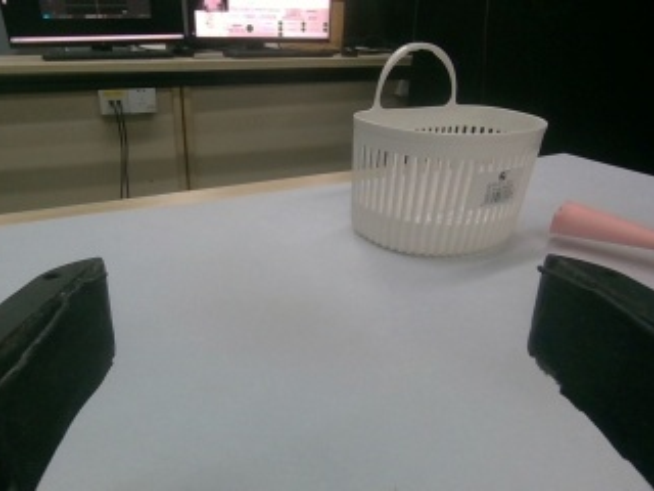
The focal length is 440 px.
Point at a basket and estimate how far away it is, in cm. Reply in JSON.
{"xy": [442, 164], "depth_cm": 31.7}
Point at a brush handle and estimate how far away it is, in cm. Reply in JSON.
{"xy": [583, 221], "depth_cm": 36.1}
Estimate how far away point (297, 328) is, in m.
0.27
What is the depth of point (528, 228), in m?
0.41
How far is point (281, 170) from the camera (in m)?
1.73
